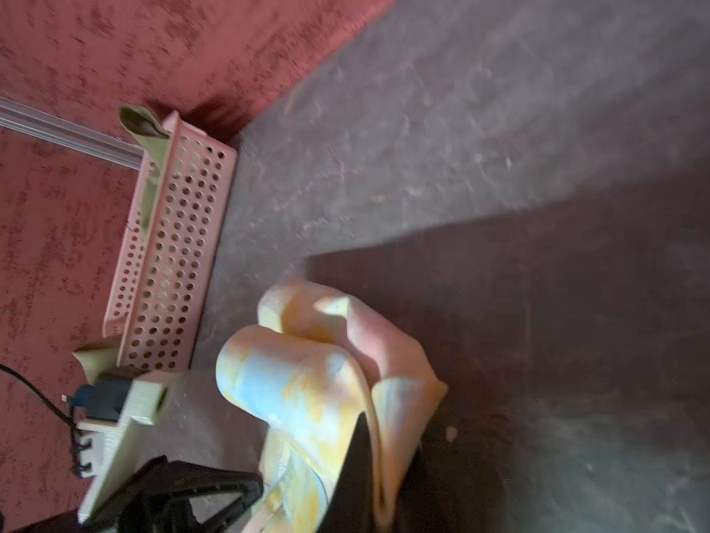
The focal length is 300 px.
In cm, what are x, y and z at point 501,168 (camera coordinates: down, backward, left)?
(-4.7, -14.6, -7.5)

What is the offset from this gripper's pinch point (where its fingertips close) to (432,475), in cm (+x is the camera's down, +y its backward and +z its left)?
(4.9, -5.4, -3.3)

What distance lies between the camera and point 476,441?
0.136 meters

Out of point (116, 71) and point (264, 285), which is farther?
point (116, 71)

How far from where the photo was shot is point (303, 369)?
0.451 feet

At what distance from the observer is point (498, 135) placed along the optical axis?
15.0cm

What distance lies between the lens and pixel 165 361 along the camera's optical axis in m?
0.430

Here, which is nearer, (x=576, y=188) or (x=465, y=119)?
(x=576, y=188)

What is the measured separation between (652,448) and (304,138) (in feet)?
1.031

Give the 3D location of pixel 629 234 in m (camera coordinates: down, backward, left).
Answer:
(-0.011, -0.105, -0.104)

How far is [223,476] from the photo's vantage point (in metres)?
0.257

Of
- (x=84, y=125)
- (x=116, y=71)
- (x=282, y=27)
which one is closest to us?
(x=282, y=27)

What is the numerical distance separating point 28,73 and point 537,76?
24.73 inches

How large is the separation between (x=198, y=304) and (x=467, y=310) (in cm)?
40.8

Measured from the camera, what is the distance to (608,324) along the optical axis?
0.106 m

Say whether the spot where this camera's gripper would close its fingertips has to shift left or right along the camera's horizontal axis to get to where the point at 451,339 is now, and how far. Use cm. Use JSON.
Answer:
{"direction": "right", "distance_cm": 4.4}

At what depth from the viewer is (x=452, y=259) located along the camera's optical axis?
6.27 inches

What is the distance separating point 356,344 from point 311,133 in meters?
0.227

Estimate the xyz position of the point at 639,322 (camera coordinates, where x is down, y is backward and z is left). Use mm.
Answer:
(19, -100, -102)

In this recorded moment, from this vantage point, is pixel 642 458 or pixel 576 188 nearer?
pixel 642 458

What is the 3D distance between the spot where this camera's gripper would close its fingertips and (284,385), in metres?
0.058

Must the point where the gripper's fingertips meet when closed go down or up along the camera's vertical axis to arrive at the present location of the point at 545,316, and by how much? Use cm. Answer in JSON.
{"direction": "up", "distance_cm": 2.8}

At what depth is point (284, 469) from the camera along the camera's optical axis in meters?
0.237

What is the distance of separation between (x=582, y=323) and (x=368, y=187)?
154mm

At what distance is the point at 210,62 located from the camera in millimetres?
364

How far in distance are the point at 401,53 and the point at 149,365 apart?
45.3 centimetres

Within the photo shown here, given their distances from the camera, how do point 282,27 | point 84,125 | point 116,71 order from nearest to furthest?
point 282,27 < point 116,71 < point 84,125
